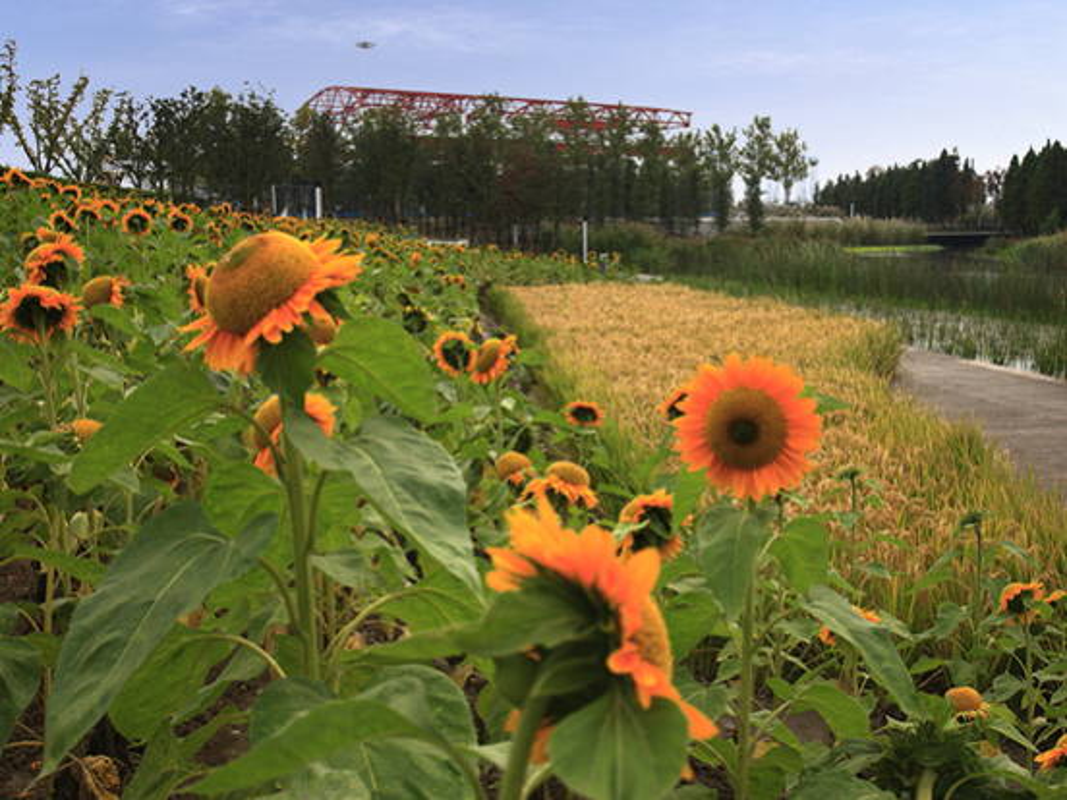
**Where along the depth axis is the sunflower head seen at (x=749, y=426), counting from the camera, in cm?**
122.7cm.

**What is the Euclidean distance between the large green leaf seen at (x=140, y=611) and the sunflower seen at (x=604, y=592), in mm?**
398mm.

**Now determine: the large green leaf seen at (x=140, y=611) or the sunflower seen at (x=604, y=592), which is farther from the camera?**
The large green leaf.

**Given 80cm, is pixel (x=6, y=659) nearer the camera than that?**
No.

